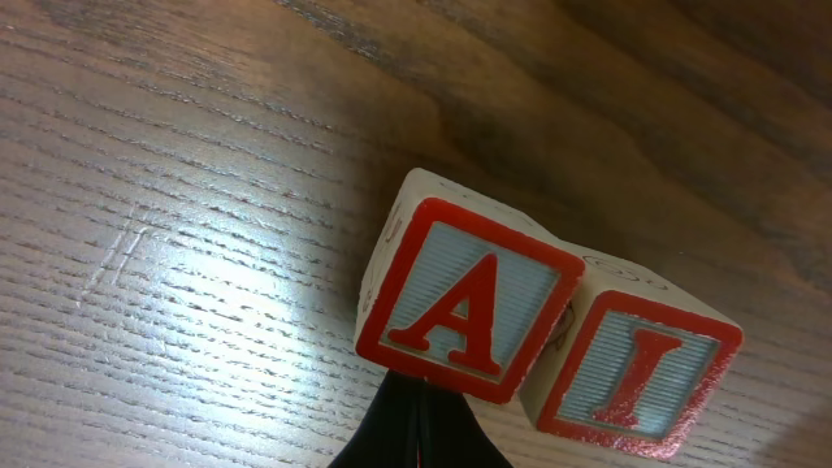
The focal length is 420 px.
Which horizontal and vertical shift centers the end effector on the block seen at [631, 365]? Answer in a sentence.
To center the block seen at [631, 365] on the tool axis, the gripper moves 1.5 inches right and 0.8 inches up.

